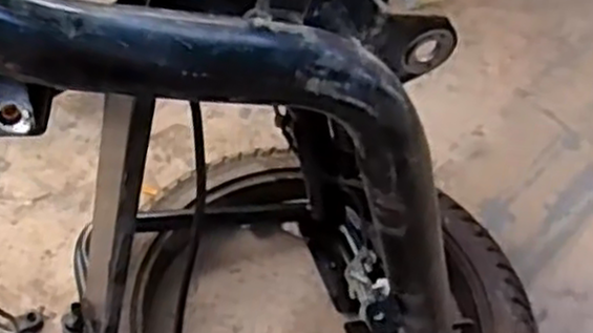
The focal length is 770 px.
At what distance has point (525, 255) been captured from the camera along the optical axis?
0.775m

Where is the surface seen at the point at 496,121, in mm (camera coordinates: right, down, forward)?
(216, -51, 895)

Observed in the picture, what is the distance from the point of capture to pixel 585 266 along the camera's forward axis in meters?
0.775

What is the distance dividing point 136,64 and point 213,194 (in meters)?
0.488

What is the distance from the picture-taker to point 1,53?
24.1cm

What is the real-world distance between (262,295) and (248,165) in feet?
0.409

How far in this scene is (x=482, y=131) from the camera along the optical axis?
0.885 metres

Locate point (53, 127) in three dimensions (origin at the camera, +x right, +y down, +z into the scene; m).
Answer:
(-0.276, -0.044, 0.841)

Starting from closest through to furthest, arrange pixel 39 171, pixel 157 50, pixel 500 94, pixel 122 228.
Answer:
pixel 157 50, pixel 122 228, pixel 39 171, pixel 500 94

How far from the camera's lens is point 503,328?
25.90 inches

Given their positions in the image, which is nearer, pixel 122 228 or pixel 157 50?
pixel 157 50

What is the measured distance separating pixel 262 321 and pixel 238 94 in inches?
18.40

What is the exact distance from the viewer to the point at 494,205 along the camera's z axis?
0.815m

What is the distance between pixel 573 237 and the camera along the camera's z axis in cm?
79.4

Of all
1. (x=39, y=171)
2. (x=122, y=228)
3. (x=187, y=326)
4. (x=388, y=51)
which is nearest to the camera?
(x=388, y=51)

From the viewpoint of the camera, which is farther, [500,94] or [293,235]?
[500,94]

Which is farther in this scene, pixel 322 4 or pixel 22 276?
pixel 22 276

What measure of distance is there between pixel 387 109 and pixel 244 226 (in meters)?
0.470

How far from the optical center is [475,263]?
0.695 meters

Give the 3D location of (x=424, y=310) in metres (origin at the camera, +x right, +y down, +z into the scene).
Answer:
(0.069, 0.080, 0.452)

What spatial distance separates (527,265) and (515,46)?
1.047ft

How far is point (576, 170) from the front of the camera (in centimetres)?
85.1

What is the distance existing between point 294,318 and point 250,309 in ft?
0.135
